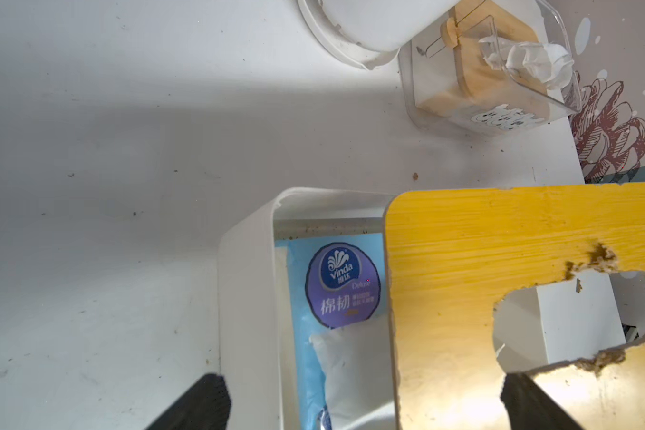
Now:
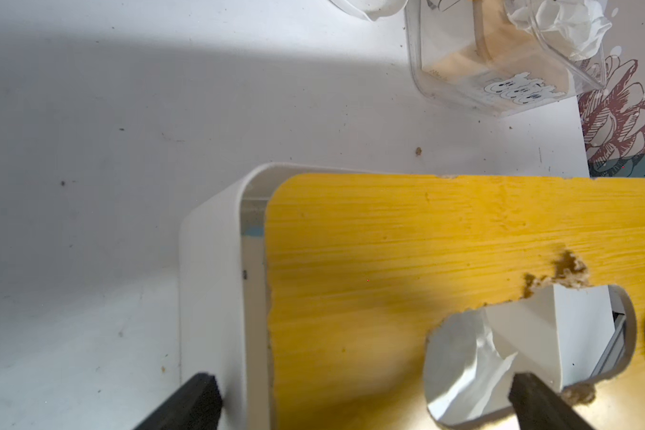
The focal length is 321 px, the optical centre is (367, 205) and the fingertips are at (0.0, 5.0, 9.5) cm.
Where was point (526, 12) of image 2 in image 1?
[498, 56]
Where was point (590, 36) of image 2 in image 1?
[553, 74]
